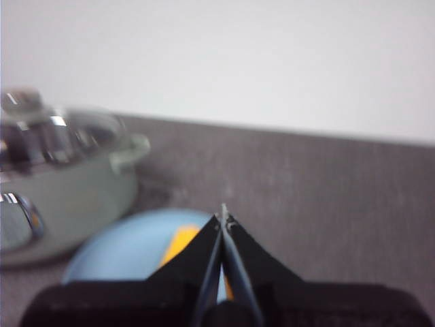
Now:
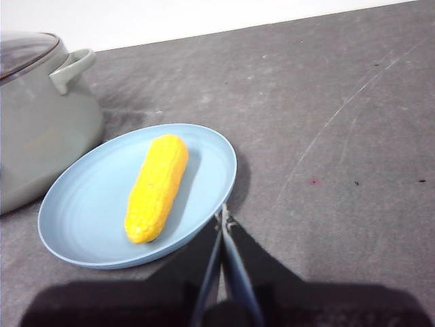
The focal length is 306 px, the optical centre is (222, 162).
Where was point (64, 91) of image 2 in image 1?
[118, 173]
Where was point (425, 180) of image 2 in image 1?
out of view
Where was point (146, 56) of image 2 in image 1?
[182, 134]
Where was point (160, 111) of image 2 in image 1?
[187, 193]
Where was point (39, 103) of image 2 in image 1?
[95, 177]
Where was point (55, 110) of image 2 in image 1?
[105, 184]
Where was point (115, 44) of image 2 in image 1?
[157, 115]
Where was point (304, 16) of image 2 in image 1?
[327, 133]
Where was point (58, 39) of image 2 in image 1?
[123, 123]
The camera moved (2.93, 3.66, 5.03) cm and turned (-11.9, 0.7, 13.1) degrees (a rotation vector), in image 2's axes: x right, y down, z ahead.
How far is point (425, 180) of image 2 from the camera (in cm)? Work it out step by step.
In image 1: out of view, so can't triangulate
Depth by eye ~ 25.9 cm
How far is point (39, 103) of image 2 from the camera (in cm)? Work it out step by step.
In image 1: (95, 177)
Lens distortion: small
Without the rotation = (95, 177) rotated by (11.9, -0.7, -13.1) degrees = (90, 143)
Disparity in x = 90 - 39 = 51 px
Pixels from centre = 90 - 222 = -132 px
Depth = (focal length * move right - pixels from centre * move ahead) / disparity = (306 * 2.93 - (-132) * 5.03) / 51 = (896.58 - (-663.96)) / 51 = 1560.54 / 51 = 30.6 cm
